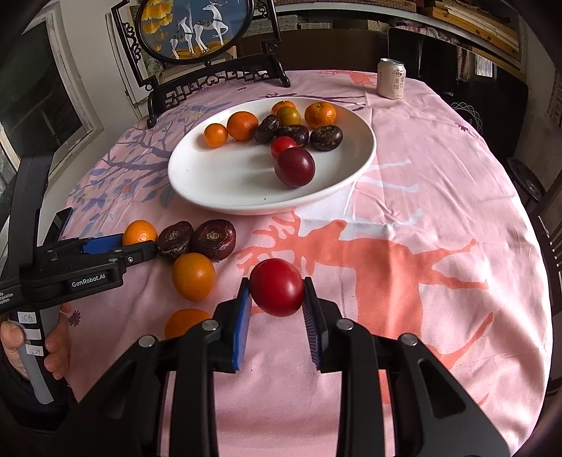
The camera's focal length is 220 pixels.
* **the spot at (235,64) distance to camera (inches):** 17
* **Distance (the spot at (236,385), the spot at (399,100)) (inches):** 21
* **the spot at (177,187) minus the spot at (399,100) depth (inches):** -6
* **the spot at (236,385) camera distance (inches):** 5
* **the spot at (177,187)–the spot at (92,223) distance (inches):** 8
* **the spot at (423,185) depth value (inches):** 8
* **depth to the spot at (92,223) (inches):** 10
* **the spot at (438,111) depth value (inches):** 12
